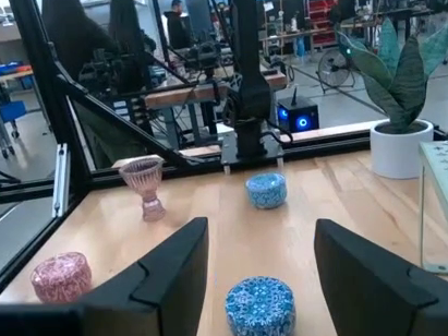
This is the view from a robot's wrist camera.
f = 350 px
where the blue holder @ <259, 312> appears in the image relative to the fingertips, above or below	below
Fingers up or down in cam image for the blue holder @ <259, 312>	down
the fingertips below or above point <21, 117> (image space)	below
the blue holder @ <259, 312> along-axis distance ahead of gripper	14.2 cm
